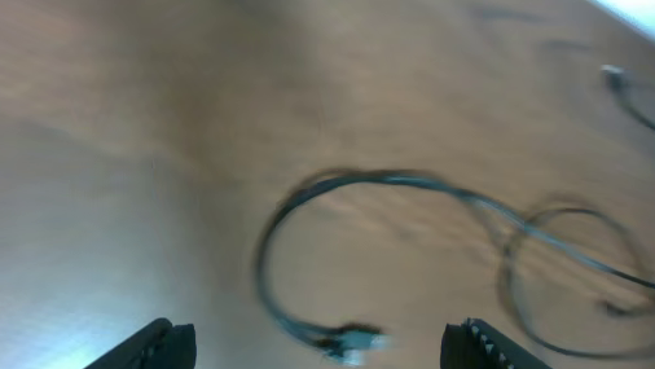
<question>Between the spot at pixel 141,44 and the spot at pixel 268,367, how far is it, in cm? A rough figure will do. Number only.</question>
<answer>27</answer>
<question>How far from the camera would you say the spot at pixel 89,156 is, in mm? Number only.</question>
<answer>293</answer>
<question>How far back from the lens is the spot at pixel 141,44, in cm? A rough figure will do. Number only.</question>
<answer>31</answer>
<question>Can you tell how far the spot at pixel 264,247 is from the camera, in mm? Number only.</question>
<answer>336</answer>
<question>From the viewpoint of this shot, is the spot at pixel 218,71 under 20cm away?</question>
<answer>no</answer>
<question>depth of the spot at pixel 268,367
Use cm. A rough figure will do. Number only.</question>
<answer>33</answer>
